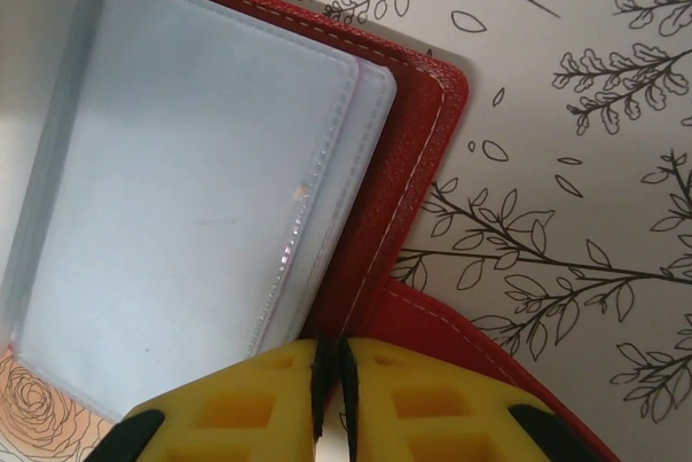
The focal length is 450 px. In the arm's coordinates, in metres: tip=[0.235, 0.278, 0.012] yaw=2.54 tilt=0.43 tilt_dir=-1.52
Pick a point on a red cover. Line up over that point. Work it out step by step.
Red cover: at (360, 302)
Going straight down, the gripper lands at: (334, 357)
Offset right in the image ≈ 0.005 m
Offset up in the image ≈ 0.013 m
Image right, in the arm's axes = (cos(yaw), sin(yaw)) = (cos(2.54), sin(2.54)) = (-0.824, 0.566)
Image up, in the arm's axes = (-sin(yaw), cos(yaw)) = (-0.566, -0.824)
Move = offset right × image right + offset up × image up = 0.005 × (-0.824, 0.566) + 0.013 × (-0.566, -0.824) = (-0.011, -0.008) m
Goal = tip + move = (0.235, 0.278) + (-0.011, -0.008) = (0.224, 0.270) m
Length of the move = √((-0.011)² + (-0.008)²) = 0.014 m
Lined up to begin with (within 0.02 m)? 0.014 < 0.02, so yes
